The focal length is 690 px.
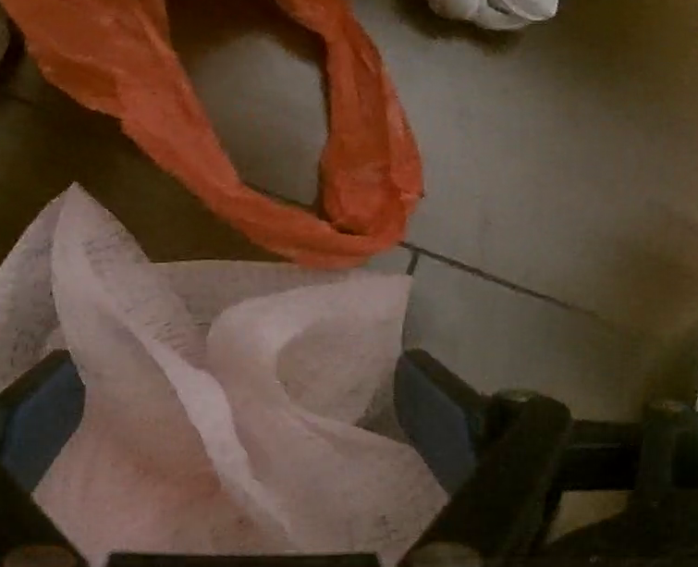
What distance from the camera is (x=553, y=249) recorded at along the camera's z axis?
232mm

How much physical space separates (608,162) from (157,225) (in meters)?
0.16

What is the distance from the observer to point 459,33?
22.0 centimetres

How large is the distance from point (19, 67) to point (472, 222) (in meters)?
0.16

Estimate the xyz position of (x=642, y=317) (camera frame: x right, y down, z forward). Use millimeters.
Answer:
(110, 15, 241)

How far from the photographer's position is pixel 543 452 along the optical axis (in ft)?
0.28

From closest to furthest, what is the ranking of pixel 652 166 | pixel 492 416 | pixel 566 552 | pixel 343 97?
pixel 566 552
pixel 492 416
pixel 343 97
pixel 652 166

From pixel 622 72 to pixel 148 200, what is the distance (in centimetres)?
17.5

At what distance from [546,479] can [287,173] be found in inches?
6.00

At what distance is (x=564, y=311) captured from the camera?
23.5 centimetres

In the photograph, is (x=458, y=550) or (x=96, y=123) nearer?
(x=458, y=550)

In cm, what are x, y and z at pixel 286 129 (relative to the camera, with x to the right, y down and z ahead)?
(-1.9, -4.8, 21.2)

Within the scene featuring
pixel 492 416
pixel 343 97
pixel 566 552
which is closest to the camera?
pixel 566 552

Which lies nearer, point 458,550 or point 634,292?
point 458,550

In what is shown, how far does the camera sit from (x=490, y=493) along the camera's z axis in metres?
0.07

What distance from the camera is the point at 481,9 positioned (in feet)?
0.68

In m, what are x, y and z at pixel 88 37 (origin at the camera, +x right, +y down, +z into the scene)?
(-0.066, -0.063, 0.160)

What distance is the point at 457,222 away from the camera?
8.85 inches

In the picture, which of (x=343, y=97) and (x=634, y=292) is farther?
(x=634, y=292)

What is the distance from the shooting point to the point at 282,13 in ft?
0.69

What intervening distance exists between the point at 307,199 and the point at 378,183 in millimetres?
26

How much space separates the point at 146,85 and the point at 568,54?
0.15 meters

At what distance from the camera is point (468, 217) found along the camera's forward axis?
225 millimetres
